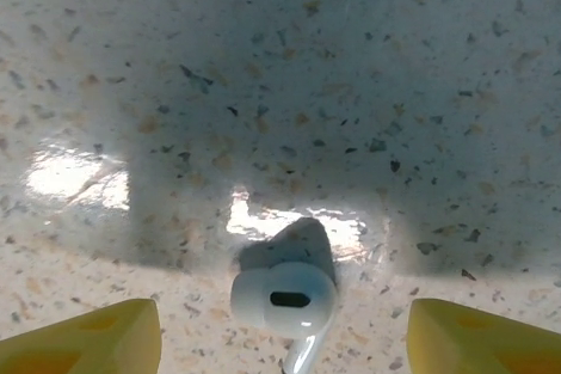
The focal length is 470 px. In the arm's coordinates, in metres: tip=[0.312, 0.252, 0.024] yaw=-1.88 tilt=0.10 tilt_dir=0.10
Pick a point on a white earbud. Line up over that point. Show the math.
White earbud: pixel (289, 299)
Spot straight below the gripper: (283, 312)
Offset right in the image ~ 0.001 m
Offset up in the image ~ 0.003 m
Image right, in the arm's axes = (cos(yaw), sin(yaw)) = (cos(-1.88), sin(-1.88)) = (-0.304, -0.953)
Image up, in the arm's axes = (-sin(yaw), cos(yaw)) = (0.953, -0.304)
Move = offset right * image right + offset up * image up = 0.001 * (-0.304, -0.953) + 0.003 * (0.953, -0.304) = (0.003, -0.002) m
Goal = tip + move = (0.312, 0.252) + (0.003, -0.002) = (0.315, 0.250) m
Distance to move = sqrt(0.003**2 + (-0.002)**2) = 0.004 m
Lined up before moving (within 0.02 m)? 0.004 < 0.02, so yes
